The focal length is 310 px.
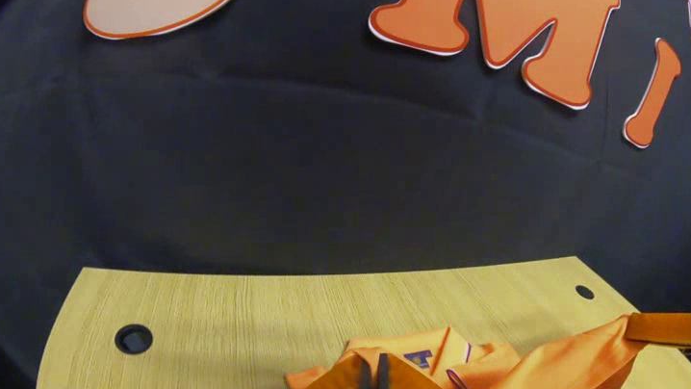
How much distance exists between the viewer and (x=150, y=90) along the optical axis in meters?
0.291

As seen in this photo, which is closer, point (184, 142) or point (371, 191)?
point (184, 142)

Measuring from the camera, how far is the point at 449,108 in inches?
14.61

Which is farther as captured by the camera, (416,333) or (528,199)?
(528,199)

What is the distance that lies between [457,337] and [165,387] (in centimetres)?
40.2

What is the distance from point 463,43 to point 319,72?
0.583ft

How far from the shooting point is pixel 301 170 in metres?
0.390

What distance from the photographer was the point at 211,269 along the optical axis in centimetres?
45.4

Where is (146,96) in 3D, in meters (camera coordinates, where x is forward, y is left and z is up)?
(0.293, 0.236, 0.137)

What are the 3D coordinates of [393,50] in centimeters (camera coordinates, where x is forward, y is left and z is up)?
(31.8, -5.0, 19.0)

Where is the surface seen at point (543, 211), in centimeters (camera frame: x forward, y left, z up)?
(52.8, -39.6, -3.0)

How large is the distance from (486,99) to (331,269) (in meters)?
0.383

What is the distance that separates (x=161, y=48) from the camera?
26.6cm

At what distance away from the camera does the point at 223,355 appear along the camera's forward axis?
0.311m

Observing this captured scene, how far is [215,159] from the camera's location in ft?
1.175

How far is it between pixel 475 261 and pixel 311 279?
335mm

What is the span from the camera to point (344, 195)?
0.424 m

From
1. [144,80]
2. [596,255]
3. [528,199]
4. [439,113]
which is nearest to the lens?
[144,80]

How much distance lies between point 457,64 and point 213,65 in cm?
28.6

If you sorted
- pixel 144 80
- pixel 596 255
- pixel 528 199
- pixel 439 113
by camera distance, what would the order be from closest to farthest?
pixel 144 80 < pixel 439 113 < pixel 528 199 < pixel 596 255

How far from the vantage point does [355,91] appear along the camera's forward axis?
0.342m

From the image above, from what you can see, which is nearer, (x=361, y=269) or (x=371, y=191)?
(x=371, y=191)

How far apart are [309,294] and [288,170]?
8.67 inches
